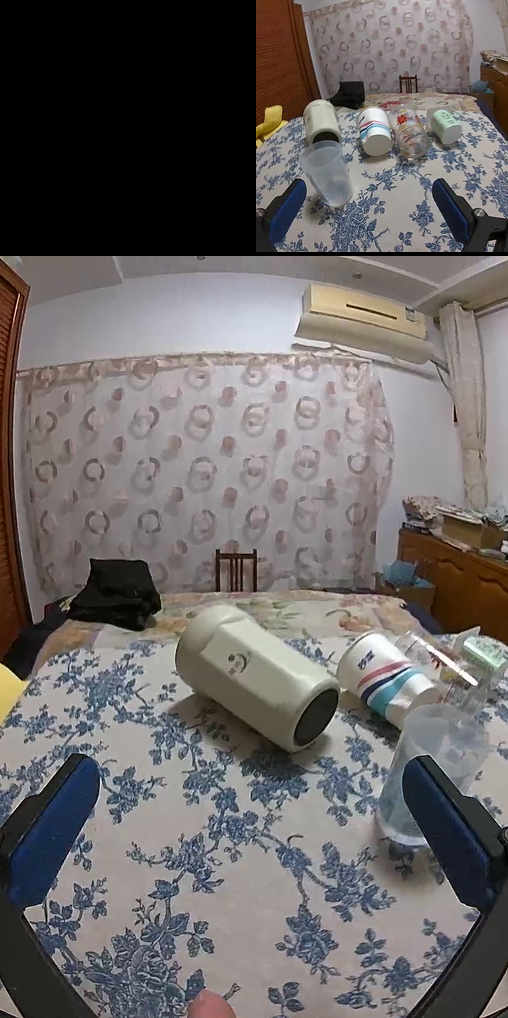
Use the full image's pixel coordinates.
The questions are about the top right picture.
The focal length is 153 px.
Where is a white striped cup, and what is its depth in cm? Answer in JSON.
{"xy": [374, 130], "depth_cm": 26.4}
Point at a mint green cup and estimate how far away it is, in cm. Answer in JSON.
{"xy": [445, 124], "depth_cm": 25.3}
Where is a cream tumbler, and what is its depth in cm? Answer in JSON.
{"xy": [322, 123], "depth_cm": 29.1}
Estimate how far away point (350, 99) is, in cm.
126.1
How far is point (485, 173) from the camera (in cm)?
19.1
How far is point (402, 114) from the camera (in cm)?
28.7
